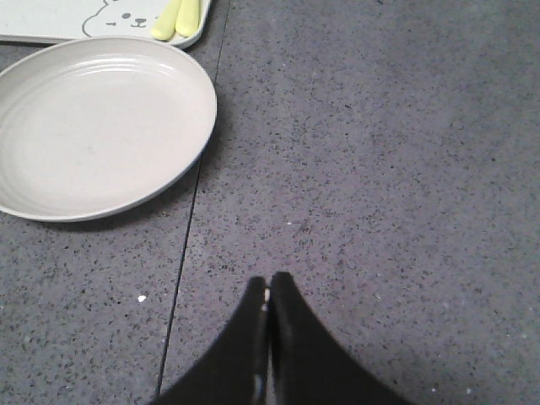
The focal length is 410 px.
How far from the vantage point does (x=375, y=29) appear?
1.393 ft

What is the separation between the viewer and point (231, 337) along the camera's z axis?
0.082 m

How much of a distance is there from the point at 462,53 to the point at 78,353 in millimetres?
405

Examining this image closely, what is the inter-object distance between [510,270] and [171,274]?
8.66 inches

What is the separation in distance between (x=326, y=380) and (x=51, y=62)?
406mm

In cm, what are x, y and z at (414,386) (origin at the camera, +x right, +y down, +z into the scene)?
(7.9, 10.6, 23.1)

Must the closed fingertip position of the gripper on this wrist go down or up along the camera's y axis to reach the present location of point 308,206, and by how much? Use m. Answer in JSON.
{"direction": "up", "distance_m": 0.022}

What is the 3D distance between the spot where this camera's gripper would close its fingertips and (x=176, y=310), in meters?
0.158

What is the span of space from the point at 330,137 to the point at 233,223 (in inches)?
4.38

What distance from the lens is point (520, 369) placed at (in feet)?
0.770

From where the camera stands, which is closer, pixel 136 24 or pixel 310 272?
pixel 310 272

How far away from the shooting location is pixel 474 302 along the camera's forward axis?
25.8 cm

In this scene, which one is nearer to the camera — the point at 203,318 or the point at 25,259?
the point at 203,318

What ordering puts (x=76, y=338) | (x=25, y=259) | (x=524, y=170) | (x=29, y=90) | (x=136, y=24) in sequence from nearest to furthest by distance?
(x=76, y=338), (x=25, y=259), (x=524, y=170), (x=29, y=90), (x=136, y=24)

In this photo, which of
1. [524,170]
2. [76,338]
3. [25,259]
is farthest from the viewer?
[524,170]

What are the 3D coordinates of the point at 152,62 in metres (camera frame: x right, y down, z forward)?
(-0.110, -0.120, 0.379)

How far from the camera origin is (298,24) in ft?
1.418

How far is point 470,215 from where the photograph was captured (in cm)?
29.5

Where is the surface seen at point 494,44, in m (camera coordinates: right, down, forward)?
(0.217, -0.146, 0.408)

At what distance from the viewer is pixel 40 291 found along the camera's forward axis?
0.267m

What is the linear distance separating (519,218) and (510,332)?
8.5 cm

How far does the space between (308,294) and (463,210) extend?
130mm

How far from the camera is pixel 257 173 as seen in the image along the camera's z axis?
12.57 inches

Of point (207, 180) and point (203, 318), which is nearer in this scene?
point (203, 318)

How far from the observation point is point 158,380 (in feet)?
0.768

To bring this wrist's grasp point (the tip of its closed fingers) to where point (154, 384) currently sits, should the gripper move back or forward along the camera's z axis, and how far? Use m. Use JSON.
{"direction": "forward", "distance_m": 0.116}

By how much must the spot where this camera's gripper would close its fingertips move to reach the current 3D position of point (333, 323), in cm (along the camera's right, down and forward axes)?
(3.6, 4.7, 13.4)
